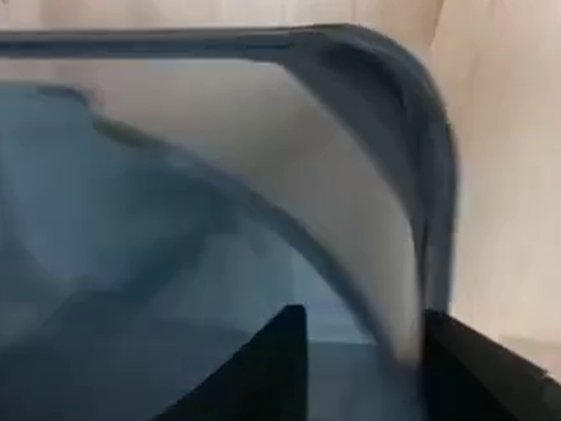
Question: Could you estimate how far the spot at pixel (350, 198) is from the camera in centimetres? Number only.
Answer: 19.7

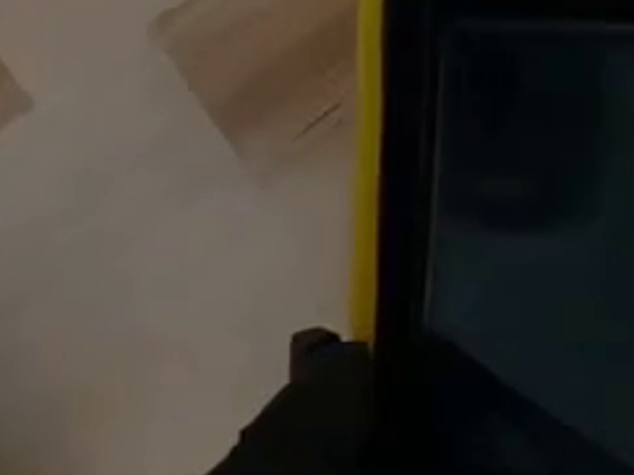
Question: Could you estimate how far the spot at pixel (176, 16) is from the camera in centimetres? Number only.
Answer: 16.7

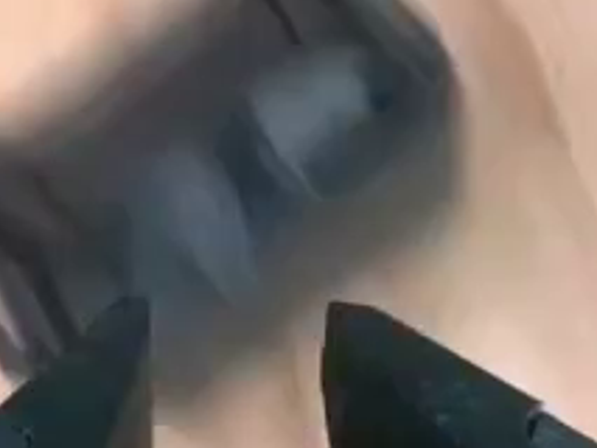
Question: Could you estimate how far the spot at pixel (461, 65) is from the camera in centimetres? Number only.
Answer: 44.0

